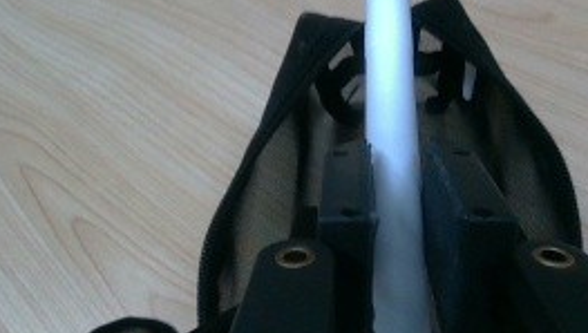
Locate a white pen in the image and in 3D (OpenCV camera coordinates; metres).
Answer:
[394,170], at (0.023, 0.001, 0.107)

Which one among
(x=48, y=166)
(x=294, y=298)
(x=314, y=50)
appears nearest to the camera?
(x=294, y=298)

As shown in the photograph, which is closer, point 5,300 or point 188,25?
point 5,300

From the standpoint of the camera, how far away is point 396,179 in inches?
4.15

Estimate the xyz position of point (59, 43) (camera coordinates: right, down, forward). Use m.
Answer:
(-0.139, -0.073, 0.305)

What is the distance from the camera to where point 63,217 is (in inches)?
9.29

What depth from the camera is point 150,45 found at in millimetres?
286

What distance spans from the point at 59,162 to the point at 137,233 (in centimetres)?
6.6

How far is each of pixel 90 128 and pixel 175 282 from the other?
104mm

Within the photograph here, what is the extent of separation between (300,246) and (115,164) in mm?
191

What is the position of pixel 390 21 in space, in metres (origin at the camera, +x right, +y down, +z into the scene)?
(0.029, -0.043, 0.142)

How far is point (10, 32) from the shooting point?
0.320m

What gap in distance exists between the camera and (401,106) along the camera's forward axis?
12.1 centimetres

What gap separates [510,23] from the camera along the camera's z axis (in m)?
0.238

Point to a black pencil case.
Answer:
[258, 186]

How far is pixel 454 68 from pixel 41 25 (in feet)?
0.845

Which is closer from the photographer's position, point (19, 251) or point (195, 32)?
point (19, 251)

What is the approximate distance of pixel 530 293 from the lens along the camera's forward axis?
0.063 m

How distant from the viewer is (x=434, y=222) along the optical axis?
88mm
